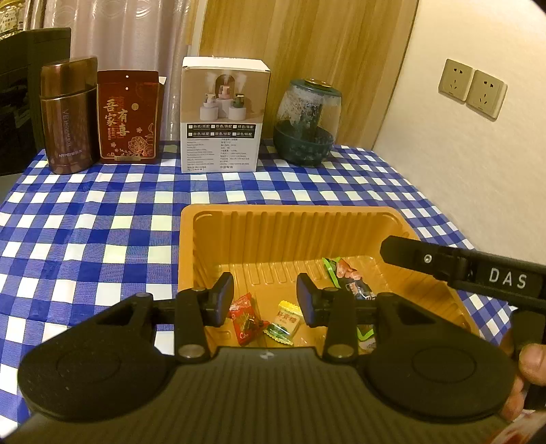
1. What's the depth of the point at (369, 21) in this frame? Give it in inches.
16.8 in
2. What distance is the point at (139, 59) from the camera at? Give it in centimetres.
97.7 cm
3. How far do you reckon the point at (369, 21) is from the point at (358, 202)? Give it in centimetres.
43.6 cm
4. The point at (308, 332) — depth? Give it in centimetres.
22.8 cm
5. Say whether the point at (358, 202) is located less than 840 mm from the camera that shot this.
yep
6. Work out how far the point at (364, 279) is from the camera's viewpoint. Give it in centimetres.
29.6 cm
